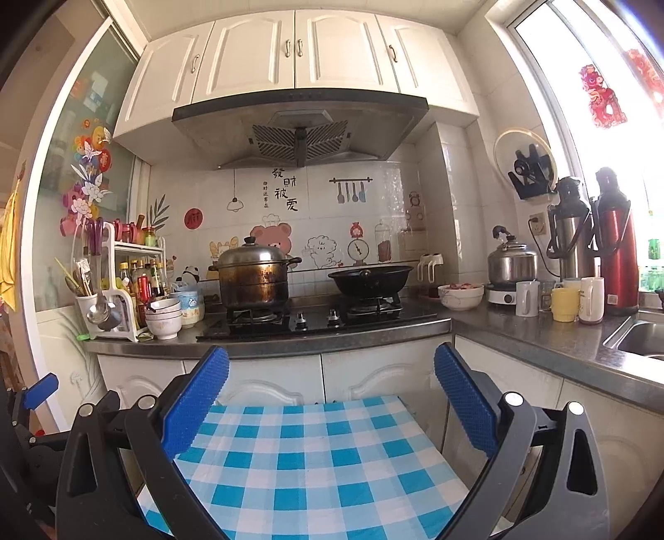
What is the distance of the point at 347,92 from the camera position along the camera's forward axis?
0.678 metres

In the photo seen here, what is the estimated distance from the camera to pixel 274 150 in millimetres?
1007

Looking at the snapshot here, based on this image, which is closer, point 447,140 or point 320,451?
point 320,451

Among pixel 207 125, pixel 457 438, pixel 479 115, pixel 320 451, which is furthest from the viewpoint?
pixel 479 115

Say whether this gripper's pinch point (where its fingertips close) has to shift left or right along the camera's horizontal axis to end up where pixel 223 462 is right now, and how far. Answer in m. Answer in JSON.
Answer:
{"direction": "left", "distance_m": 0.231}

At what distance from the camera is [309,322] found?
81.1 cm

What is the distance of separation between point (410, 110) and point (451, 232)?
0.548 metres

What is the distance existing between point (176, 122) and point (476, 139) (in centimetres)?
124.8

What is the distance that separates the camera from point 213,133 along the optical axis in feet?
2.570

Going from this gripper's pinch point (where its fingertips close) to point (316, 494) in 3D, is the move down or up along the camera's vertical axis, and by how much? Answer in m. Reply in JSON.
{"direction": "down", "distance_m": 0.347}

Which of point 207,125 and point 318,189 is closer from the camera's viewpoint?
point 207,125

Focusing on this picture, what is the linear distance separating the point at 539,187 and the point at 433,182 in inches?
20.86

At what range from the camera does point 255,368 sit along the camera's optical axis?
2.139ft

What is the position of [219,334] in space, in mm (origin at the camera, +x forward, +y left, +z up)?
(686, 337, -174)

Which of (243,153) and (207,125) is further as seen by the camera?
(243,153)

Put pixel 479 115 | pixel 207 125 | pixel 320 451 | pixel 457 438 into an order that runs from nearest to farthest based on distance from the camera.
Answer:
pixel 320 451, pixel 457 438, pixel 207 125, pixel 479 115

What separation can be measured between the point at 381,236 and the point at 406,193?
27.4cm

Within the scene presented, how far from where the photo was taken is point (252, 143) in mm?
956

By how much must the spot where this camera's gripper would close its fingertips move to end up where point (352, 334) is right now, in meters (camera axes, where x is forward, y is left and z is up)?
(0.528, -0.049, -0.117)

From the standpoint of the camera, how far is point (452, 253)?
1.035 m

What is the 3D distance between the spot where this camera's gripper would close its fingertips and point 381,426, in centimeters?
53.7

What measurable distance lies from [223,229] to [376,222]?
0.741 m

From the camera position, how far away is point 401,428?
515mm

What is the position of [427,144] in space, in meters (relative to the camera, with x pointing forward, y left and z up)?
(1.095, -0.467, 0.652)

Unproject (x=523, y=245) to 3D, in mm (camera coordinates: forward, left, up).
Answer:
(700, -651, 104)

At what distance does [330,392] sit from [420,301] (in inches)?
21.24

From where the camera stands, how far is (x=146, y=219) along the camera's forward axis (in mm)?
1068
